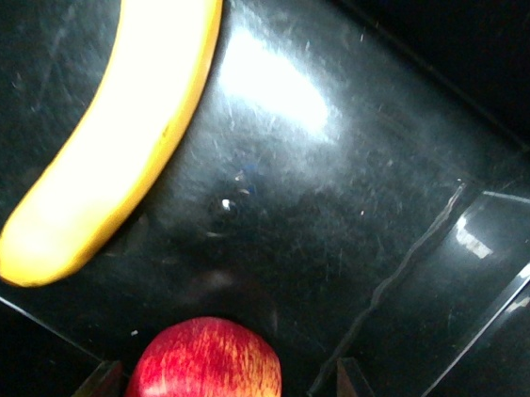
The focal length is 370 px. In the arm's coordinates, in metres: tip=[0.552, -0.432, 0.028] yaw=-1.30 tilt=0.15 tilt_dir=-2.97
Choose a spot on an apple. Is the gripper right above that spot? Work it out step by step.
Apple: pixel (200, 386)
Going straight down, the gripper lands at: (232, 367)
Gap right in the picture ≈ -0.010 m
Gap up in the picture ≈ 0.008 m, after correcting for the viewing angle (in raw pixels, the point is below the landing spot)
Picture right, in the arm's axes = (cos(yaw), sin(yaw)) = (cos(-1.30), sin(-1.30)) = (0.267, -0.964)
Picture up, in the arm's axes = (-sin(yaw), cos(yaw)) = (0.964, 0.267)
Move = gap right × picture right + gap up × picture up = -0.010 × (0.267, -0.964) + 0.008 × (0.964, 0.267) = (0.005, 0.012) m
Goal = tip + move = (0.552, -0.432) + (0.005, 0.012) = (0.557, -0.420) m
Distance to move = √(0.005² + 0.012²) = 0.013 m
Lined up (within 0.02 m)? 0.013 < 0.02, so yes
